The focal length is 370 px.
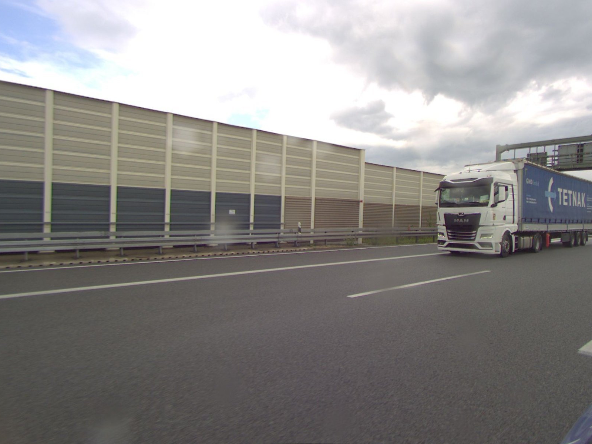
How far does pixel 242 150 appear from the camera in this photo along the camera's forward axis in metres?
17.3

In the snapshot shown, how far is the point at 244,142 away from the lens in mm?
17353

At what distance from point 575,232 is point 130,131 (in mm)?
23512

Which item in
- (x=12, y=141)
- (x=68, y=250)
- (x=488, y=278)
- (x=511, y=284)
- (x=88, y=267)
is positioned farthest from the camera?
(x=68, y=250)

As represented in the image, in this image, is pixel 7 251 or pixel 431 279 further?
pixel 7 251

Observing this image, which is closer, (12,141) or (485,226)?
(12,141)

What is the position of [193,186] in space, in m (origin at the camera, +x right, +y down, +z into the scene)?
(-4.39, -1.47, 15.96)

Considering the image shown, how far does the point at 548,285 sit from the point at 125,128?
14.4 meters

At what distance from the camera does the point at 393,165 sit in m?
30.1

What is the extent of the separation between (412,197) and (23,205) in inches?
1083

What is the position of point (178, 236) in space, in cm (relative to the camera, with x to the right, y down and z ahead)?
(-446, 55, 1414)

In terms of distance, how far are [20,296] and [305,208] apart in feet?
45.9

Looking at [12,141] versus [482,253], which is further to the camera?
[482,253]

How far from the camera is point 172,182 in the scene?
15434 millimetres

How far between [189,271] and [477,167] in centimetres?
1284

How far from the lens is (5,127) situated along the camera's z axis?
1211 centimetres

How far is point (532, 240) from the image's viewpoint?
1621 centimetres

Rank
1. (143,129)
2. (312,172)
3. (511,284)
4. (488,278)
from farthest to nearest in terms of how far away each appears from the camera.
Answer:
(312,172), (143,129), (488,278), (511,284)

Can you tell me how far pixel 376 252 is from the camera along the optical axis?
15.6 m

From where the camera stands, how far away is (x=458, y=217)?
15.1m

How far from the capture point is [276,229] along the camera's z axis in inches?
676

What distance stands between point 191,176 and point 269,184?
3.96 meters

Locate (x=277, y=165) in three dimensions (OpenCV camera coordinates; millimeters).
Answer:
(-921, -2769, 18562)
